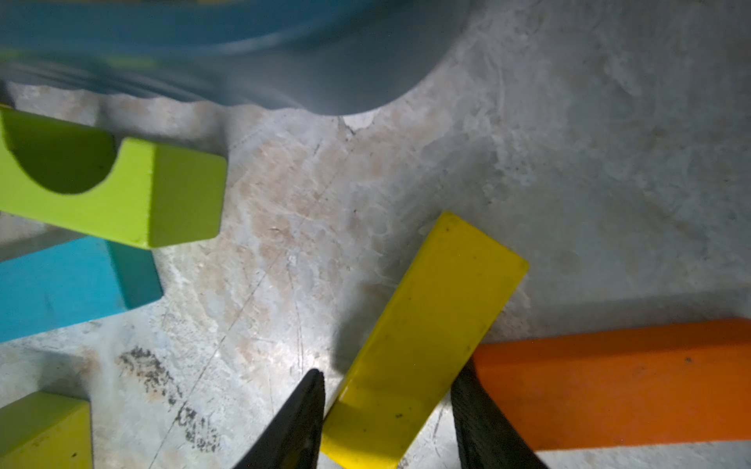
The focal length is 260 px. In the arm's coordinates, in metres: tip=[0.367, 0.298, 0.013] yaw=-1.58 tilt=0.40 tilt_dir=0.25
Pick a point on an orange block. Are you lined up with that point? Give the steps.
Orange block: at (609, 385)
Where the gripper would land: (380, 382)
Error right in the picture ≈ 0.071 m
Error up in the picture ≈ 0.008 m
Picture right, in the arm's axes = (cos(yaw), sin(yaw)) = (cos(-1.58), sin(-1.58)) = (-0.009, -1.000)
Picture up, in the arm's axes = (-sin(yaw), cos(yaw)) = (1.000, -0.009)
Move = error right * picture right + error up * picture up = 0.071 * (-0.009, -1.000) + 0.008 * (1.000, -0.009) = (0.007, -0.071) m
Goal = tip + move = (0.367, 0.298) + (0.007, -0.071) = (0.374, 0.227) m
Distance to move = sqrt(0.007^2 + (-0.071)^2) = 0.071 m
Lined up (within 0.02 m)? 0.071 >= 0.02, so no
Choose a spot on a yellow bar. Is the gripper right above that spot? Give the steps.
Yellow bar: at (430, 324)
Where the gripper would land: (380, 382)
Error right in the picture ≈ 0.017 m
Error up in the picture ≈ 0.023 m
Picture right, in the arm's axes = (cos(yaw), sin(yaw)) = (cos(-1.58), sin(-1.58)) = (-0.009, -1.000)
Picture up, in the arm's axes = (-sin(yaw), cos(yaw)) = (1.000, -0.009)
Move = error right * picture right + error up * picture up = 0.017 * (-0.009, -1.000) + 0.023 * (1.000, -0.009) = (0.023, -0.017) m
Goal = tip + move = (0.367, 0.298) + (0.023, -0.017) = (0.390, 0.281) m
Distance to move = sqrt(0.023^2 + (-0.017)^2) = 0.029 m
Lined up (within 0.02 m)? 0.029 >= 0.02, so no
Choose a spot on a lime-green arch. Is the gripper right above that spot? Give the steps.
Lime-green arch: at (114, 190)
Where the gripper would land: (380, 382)
Error right in the picture ≈ -0.077 m
Error up in the picture ≈ 0.062 m
Picture right, in the arm's axes = (cos(yaw), sin(yaw)) = (cos(-1.58), sin(-1.58)) = (-0.009, -1.000)
Picture up, in the arm's axes = (-sin(yaw), cos(yaw)) = (1.000, -0.009)
Move = error right * picture right + error up * picture up = -0.077 * (-0.009, -1.000) + 0.062 * (1.000, -0.009) = (0.063, 0.076) m
Goal = tip + move = (0.367, 0.298) + (0.063, 0.076) = (0.430, 0.374) m
Distance to move = sqrt(0.063^2 + 0.076^2) = 0.099 m
Lined up (within 0.02 m)? 0.099 >= 0.02, so no
